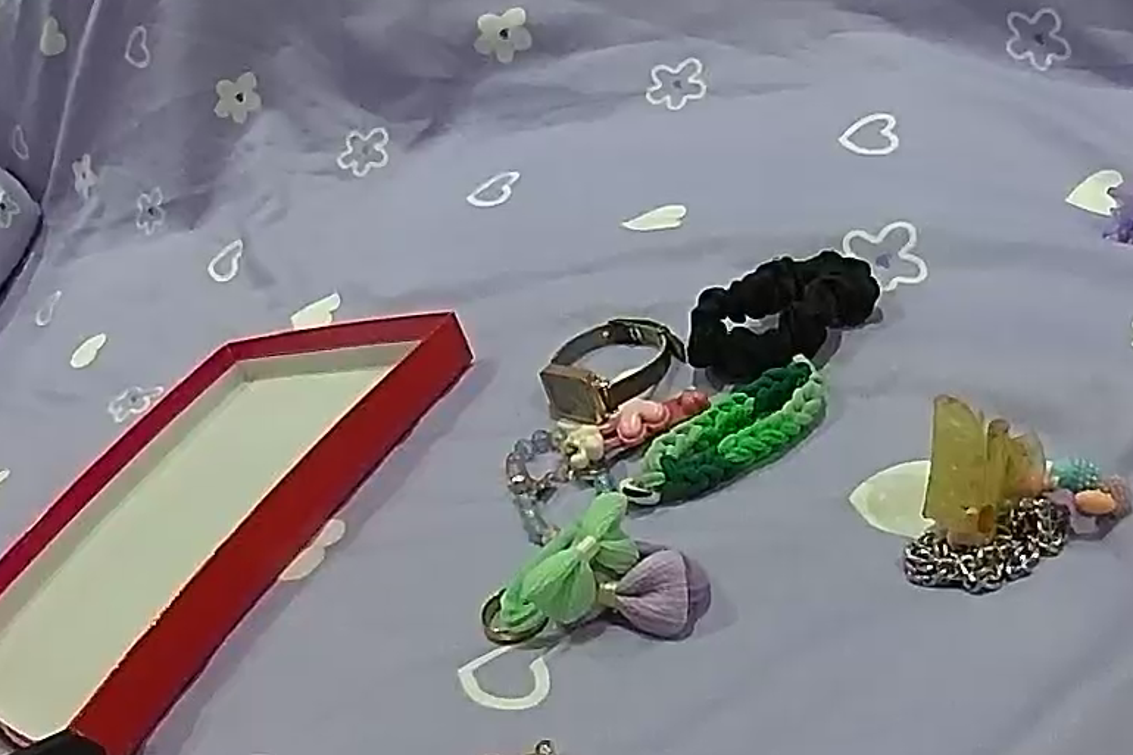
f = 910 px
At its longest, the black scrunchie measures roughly 8.6 cm.
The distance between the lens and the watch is 38.2 cm.
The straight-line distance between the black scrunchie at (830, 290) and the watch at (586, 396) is 11.3 cm.
